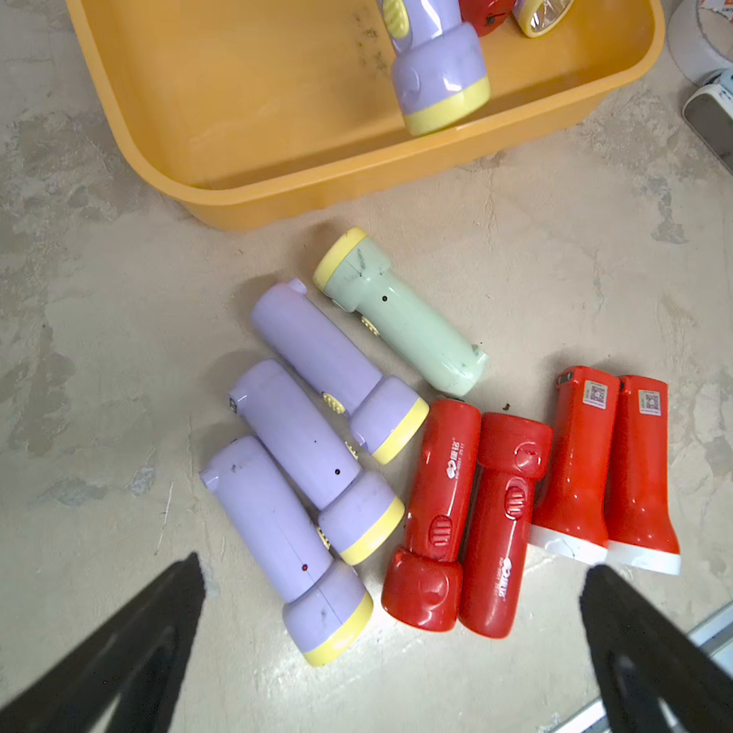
how far in front of the tool tip is the red flashlight at (514,438), along the approach
A rough figure will do.
Answer: 14 cm
Is the lilac flashlight at (387,410) positioned less than 8 cm from the arm's fingertips?
Answer: no
How far from the tips of my gripper is the yellow tray at (249,100)? A rough figure will do.
Answer: 31 cm
left or right to line up w/ the red flashlight at (514,438)?
Answer: right
